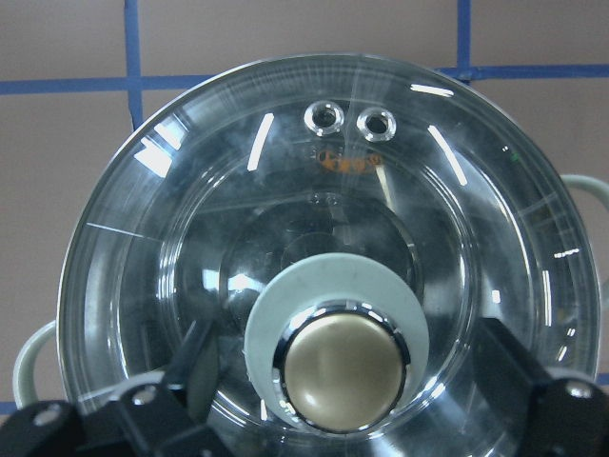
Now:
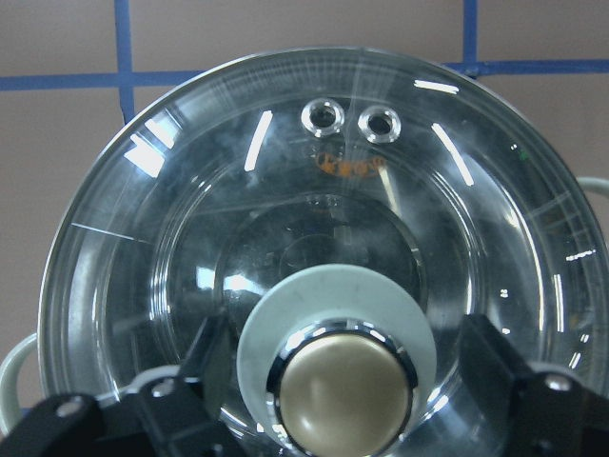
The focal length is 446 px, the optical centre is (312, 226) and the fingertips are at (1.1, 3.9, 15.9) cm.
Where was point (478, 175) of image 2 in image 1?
[469, 173]
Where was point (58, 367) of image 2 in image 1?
[75, 351]
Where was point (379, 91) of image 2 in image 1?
[376, 94]
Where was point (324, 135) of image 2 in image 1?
[326, 134]
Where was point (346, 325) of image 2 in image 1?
[345, 306]
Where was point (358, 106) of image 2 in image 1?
[356, 107]
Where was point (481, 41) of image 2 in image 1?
[474, 47]
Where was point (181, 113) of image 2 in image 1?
[188, 117]
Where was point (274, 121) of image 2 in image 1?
[278, 122]
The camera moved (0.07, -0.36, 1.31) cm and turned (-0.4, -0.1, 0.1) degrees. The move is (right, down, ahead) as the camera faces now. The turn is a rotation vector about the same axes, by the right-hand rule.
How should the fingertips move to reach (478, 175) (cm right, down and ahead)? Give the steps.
Same point in image 1: (469, 173)
Lens distortion: small
Corrected for the turn = (469, 173) rotated by (0.4, 0.1, -0.1) degrees = (470, 170)
Shift in x = 470 - 478 = -8 px, too small to triangulate
Depth by eye ≈ 18.4 cm
Right of the camera = (x - centre x) · depth / focal length = (478 - 312) · 18.4 / 446 = 6.8 cm
Down from the camera = (y - centre y) · depth / focal length = (175 - 226) · 18.4 / 446 = -2.1 cm
Offset = (right, down, depth) - fingertips = (6.8, -2.1, 18.4) - (1.1, 3.9, 15.9) = (5.7, -6.0, 2.5) cm
Would the fingertips close on that exact spot? no
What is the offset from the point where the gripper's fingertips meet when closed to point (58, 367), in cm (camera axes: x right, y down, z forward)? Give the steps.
Same point in image 1: (75, 351)
Lens distortion: small
Corrected for the turn = (75, 351) rotated by (0.4, 0.1, -0.1) degrees = (77, 348)
Shift in x = 77 - 58 = 19 px
Pixels from centre = 77 - 312 = -235 px
Depth = (focal length · move right - pixels from centre · move ahead) / shift = (446 · 0.07 - (-235) · 1.31) / 19 = (31.22 - (-307.85)) / 19 = 339.07 / 19 = 17.8 cm
Right of the camera = (x - centre x) · depth / focal length = (58 - 312) · 17.8 / 446 = -10.1 cm
Down from the camera = (y - centre y) · depth / focal length = (367 - 226) · 17.8 / 446 = 5.6 cm
Offset = (right, down, depth) - fingertips = (-10.1, 5.6, 17.8) - (1.1, 3.9, 15.9) = (-11.2, 1.7, 1.9) cm
Would the fingertips close on that exact spot? no
